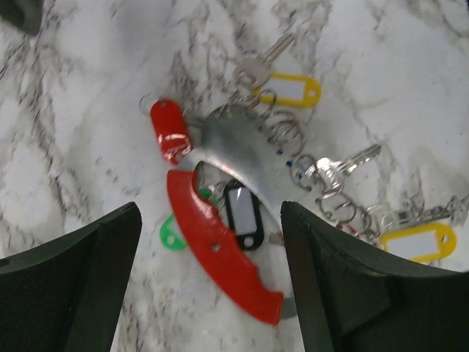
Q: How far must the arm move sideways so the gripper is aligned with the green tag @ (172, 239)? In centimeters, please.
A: left by 2.9
